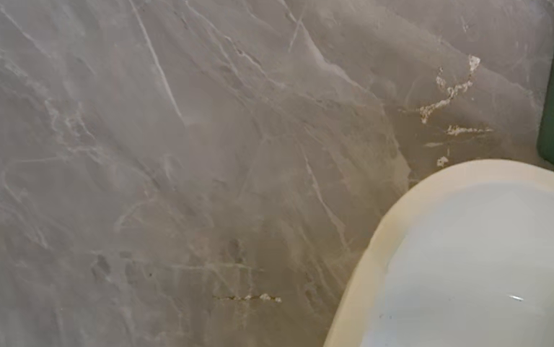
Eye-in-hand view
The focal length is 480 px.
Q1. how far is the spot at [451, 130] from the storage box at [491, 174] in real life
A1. 10.8 cm or so.

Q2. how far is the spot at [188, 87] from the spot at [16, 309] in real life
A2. 10.9 cm or so.

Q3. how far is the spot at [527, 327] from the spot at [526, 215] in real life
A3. 8.4 cm or so.

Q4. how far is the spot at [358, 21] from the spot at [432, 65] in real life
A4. 4.7 cm or so.

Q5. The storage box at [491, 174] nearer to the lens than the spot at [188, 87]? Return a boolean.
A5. True

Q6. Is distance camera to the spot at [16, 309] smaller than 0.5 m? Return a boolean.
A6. True

